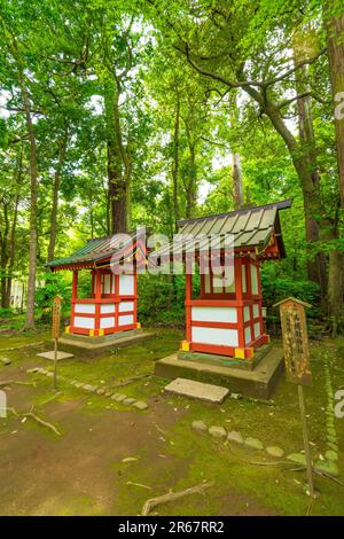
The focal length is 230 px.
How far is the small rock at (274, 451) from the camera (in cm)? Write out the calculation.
Edges: (265, 449), (284, 454)
Physical span ≈ 24.7 cm
Apparent span = sqrt((284 - 265)^2 + (454 - 449)^2) = 20 px
Distance from the camera = focal length * physical span / apparent span = 230 * 24.7 / 20 = 284.1 cm
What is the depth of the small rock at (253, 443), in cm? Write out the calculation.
Edges: (244, 440), (263, 446)
Physical span ≈ 26.0 cm
Apparent span = sqrt((263 - 244)^2 + (446 - 440)^2) = 20 px
Distance from the camera = focal length * physical span / apparent span = 230 * 26.0 / 20 = 299.0 cm
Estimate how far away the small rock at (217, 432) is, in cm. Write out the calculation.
Edges: (208, 430), (226, 433)
Physical span ≈ 26.9 cm
Apparent span = sqrt((226 - 208)^2 + (433 - 430)^2) = 18 px
Distance from the camera = focal length * physical span / apparent span = 230 * 26.9 / 18 = 343.7 cm
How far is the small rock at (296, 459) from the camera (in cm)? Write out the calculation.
Edges: (286, 457), (305, 461)
Physical span ≈ 23.2 cm
Apparent span = sqrt((305 - 286)^2 + (461 - 457)^2) = 19 px
Distance from the camera = focal length * physical span / apparent span = 230 * 23.2 / 19 = 280.8 cm
